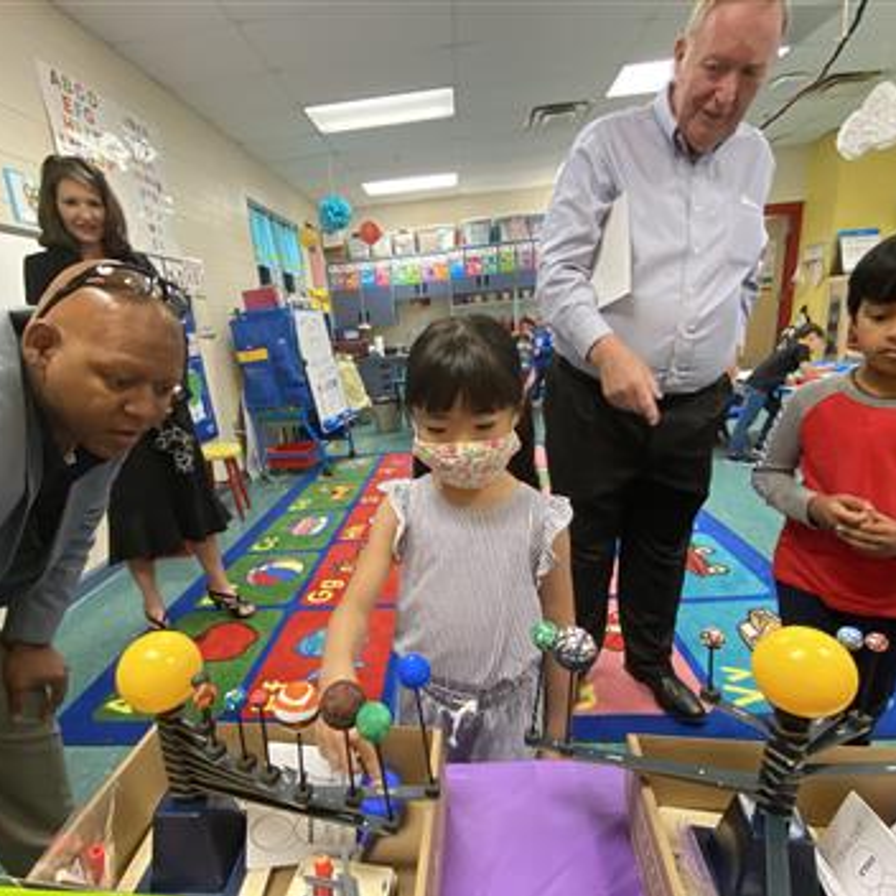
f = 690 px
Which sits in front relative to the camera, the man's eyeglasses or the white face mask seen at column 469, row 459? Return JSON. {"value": "man's eyeglasses"}
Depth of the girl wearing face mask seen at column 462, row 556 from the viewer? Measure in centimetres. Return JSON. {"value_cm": 90.2}
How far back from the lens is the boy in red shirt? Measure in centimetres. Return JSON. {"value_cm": 93.9}
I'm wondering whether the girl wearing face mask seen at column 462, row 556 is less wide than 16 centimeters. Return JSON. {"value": false}
